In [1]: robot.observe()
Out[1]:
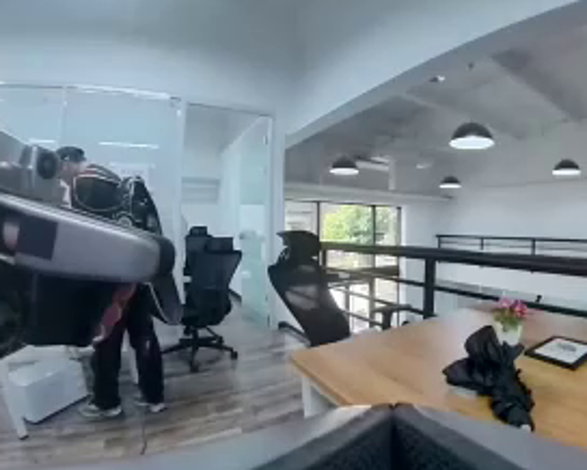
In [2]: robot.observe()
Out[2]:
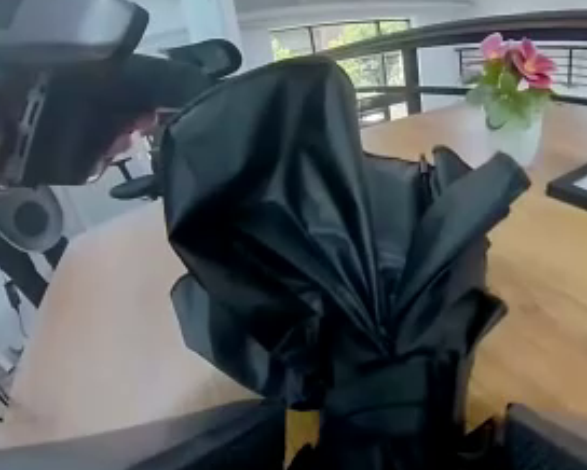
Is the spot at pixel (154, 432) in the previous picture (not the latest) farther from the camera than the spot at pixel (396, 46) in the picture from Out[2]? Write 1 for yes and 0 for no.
1
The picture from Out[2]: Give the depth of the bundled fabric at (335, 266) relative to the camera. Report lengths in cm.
About 12 centimeters
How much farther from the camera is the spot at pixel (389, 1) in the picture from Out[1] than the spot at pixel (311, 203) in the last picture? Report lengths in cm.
199 centimeters
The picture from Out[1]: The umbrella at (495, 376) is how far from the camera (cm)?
About 53 centimeters
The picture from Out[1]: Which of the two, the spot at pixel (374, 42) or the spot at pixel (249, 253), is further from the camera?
The spot at pixel (249, 253)
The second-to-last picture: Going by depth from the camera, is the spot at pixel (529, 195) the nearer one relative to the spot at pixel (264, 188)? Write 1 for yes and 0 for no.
0
